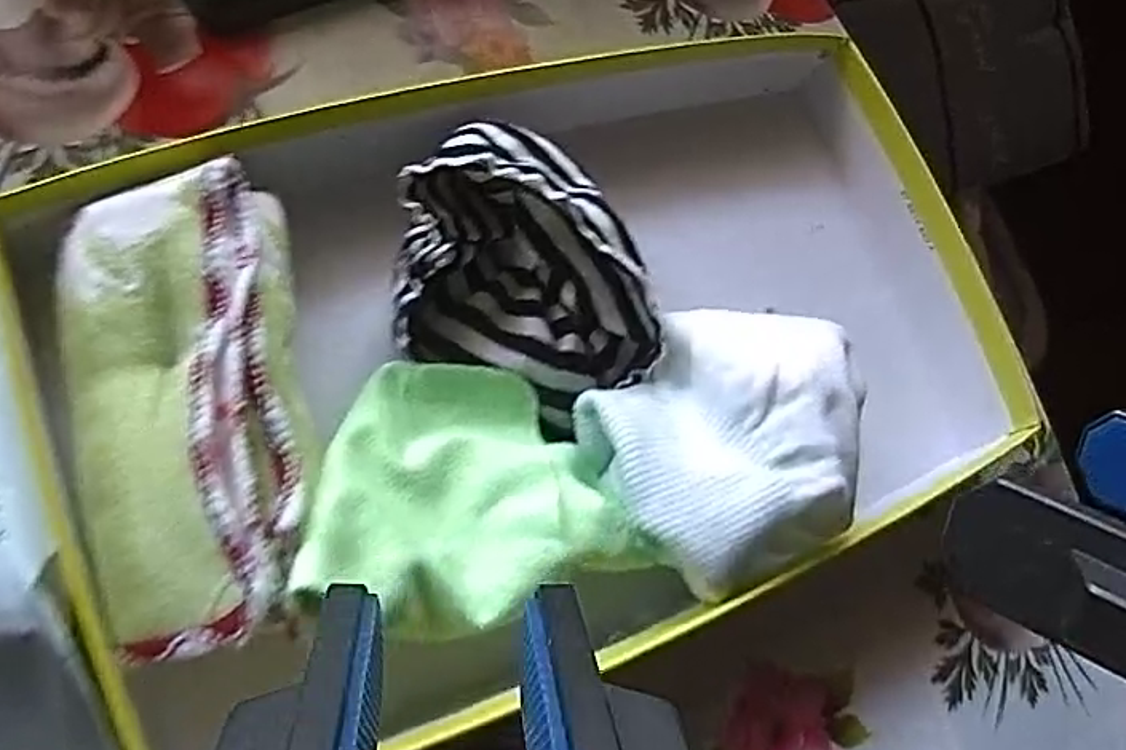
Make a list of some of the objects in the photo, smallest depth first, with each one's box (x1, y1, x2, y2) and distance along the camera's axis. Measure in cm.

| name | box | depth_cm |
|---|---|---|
| folded green towel | [56, 160, 313, 661] | 21.1 |
| folded green towel | [291, 362, 658, 640] | 23.0 |
| black white striped sock | [394, 121, 663, 436] | 25.0 |

